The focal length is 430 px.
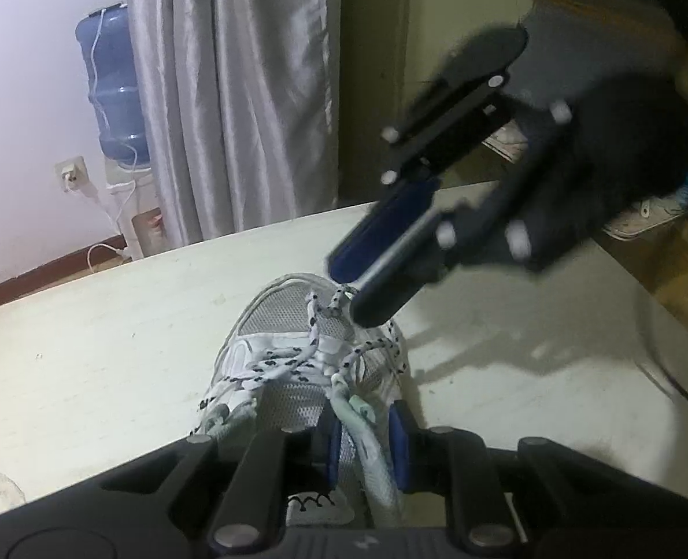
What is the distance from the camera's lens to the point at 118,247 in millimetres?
1243

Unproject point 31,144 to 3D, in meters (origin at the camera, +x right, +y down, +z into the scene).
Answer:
(-0.867, -0.388, 0.925)

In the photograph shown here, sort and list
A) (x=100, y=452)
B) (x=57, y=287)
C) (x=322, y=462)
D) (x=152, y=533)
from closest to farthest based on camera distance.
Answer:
(x=152, y=533) < (x=322, y=462) < (x=100, y=452) < (x=57, y=287)

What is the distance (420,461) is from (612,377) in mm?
240

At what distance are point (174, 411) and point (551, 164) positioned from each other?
0.236 m

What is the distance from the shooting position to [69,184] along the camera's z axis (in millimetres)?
1045

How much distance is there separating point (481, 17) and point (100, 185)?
1107mm

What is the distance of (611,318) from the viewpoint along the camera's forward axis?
0.991ft

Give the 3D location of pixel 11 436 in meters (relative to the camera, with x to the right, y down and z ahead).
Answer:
(-0.226, 0.099, 0.212)

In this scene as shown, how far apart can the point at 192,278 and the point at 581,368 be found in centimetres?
29.8

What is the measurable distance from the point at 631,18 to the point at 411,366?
0.228 metres

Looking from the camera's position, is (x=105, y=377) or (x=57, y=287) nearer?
(x=105, y=377)

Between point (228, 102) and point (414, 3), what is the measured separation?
427 millimetres

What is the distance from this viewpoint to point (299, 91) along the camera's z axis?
0.633m

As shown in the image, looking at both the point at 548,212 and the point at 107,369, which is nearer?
the point at 548,212

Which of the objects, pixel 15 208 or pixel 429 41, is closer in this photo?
pixel 429 41

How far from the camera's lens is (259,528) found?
0.059 metres

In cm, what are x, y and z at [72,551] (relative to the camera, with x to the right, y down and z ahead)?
(-4.1, 3.9, 4.4)

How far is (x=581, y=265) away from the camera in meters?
0.352

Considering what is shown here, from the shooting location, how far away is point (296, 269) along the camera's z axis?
0.333 meters

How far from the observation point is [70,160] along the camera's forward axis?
1017 mm

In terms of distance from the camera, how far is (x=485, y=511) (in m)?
0.061

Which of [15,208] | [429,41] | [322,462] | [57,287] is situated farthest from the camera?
[15,208]
